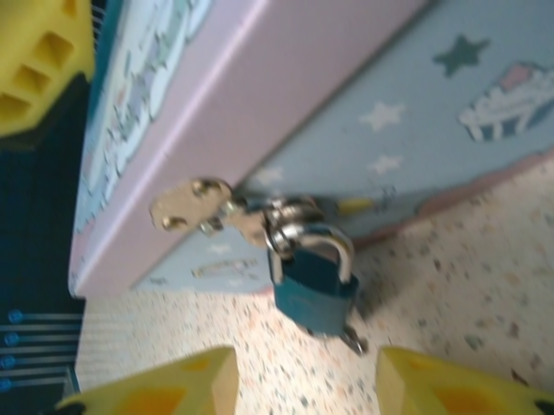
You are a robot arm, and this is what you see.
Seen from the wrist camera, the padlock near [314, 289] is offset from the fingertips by 0.2 cm to the right.
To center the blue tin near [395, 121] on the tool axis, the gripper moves 1.4 cm to the right and 6.2 cm up.
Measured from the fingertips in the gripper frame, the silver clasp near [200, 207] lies 2.1 cm to the left, 4.4 cm up and 0.2 cm back.
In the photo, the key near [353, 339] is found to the right of the gripper.
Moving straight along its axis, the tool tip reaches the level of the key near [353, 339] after 2.3 cm.
